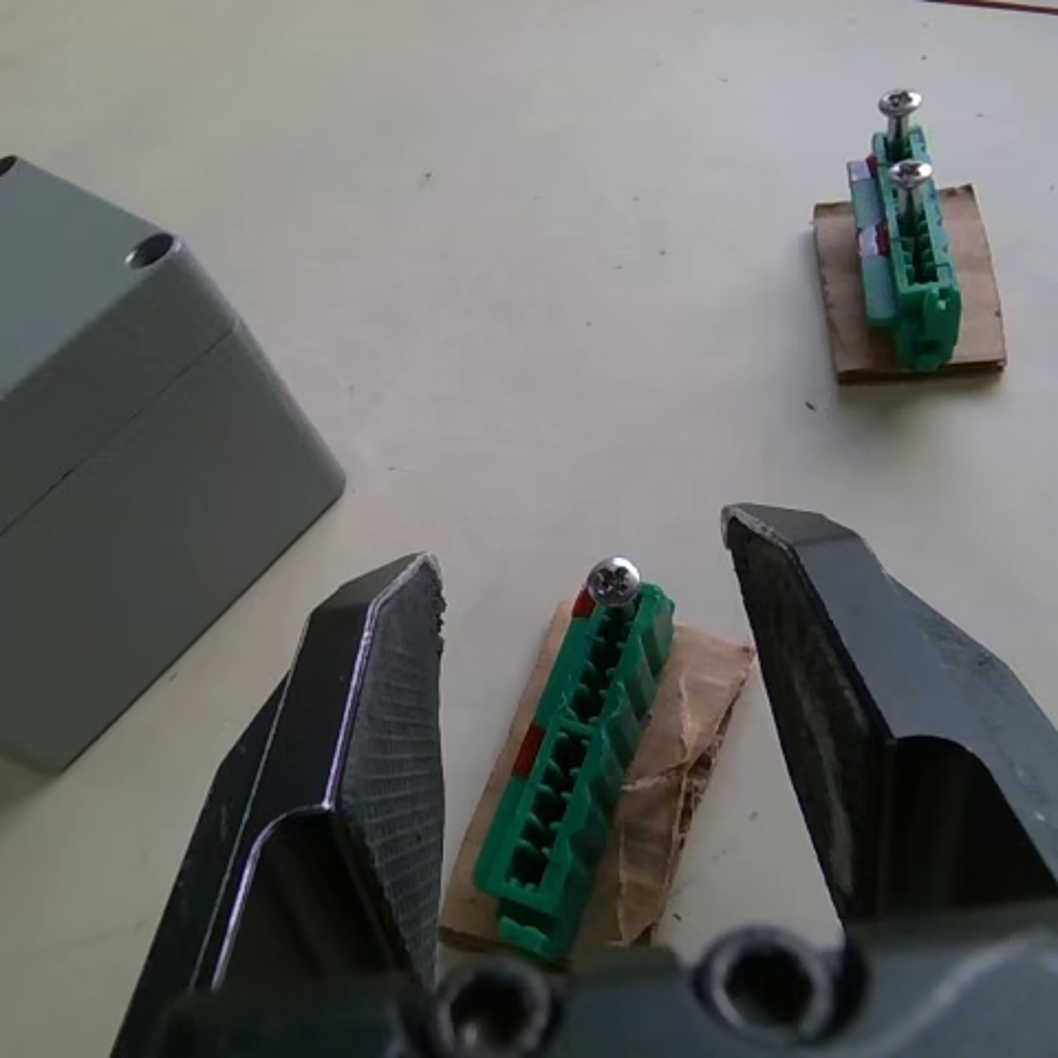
Someone wants to drag the screw to the green terminal strip. Do they drag it right or left in the picture?
left
Looking at the gripper camera image, is the green terminal strip wider than 30 millimeters?
no
For the green terminal strip to reach the screw, which vertical direction in the image does it need to move?
up
